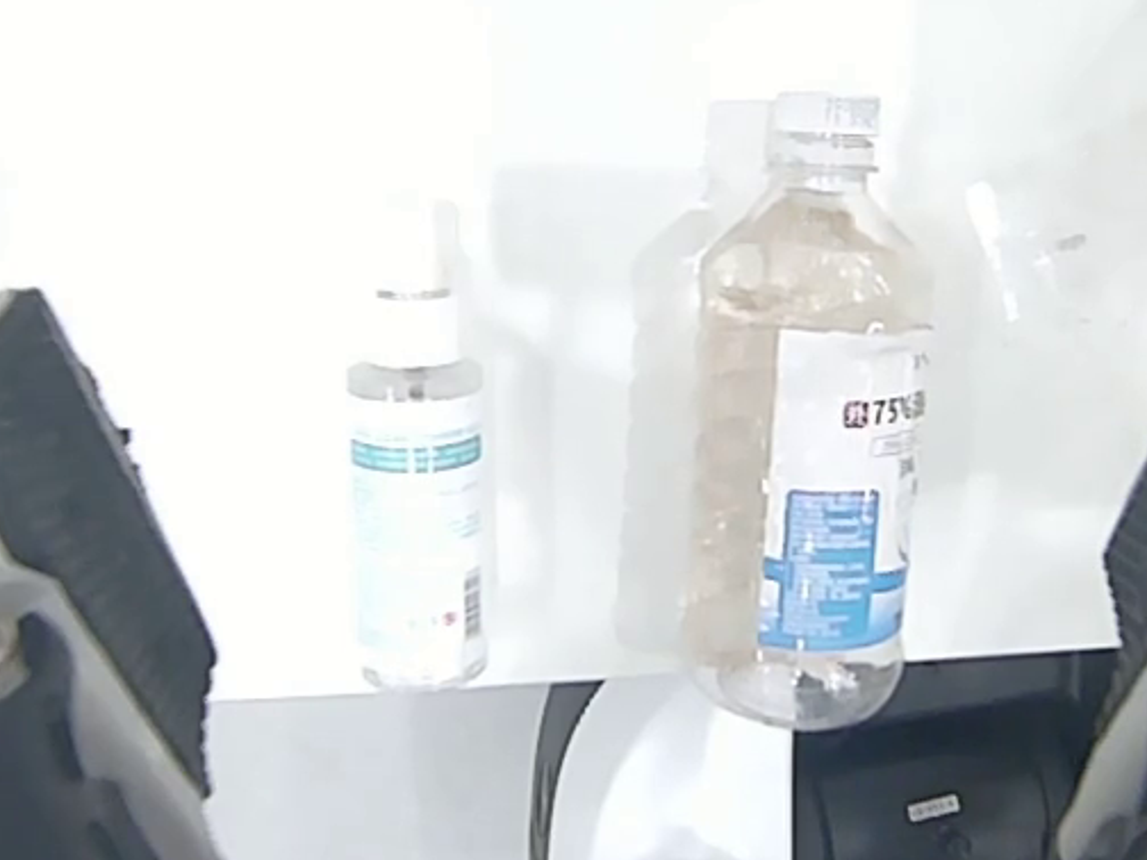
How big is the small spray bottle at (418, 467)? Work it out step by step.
True span ≈ 14.0 cm
Edge pixels: (410, 203), (425, 685)
Apparent span = sqrt((425 - 410)^2 + (685 - 203)^2) = 482 px
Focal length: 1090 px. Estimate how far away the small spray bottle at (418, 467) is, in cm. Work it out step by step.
Depth = focal length * true span / apparent span = 1090 * 14.0 / 482 = 31.7 cm
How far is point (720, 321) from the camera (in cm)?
31.7
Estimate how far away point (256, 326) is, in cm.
32.3
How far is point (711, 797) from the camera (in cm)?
69.2
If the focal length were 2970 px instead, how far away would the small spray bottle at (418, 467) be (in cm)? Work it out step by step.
Depth = focal length * true span / apparent span = 2970 * 14.0 / 482 = 86.3 cm
